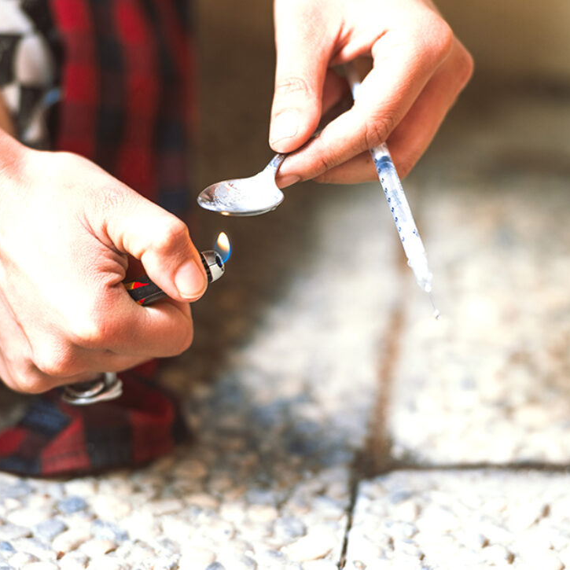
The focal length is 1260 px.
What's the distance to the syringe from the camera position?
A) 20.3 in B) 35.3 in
A
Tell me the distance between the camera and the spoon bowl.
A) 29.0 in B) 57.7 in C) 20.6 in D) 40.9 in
C
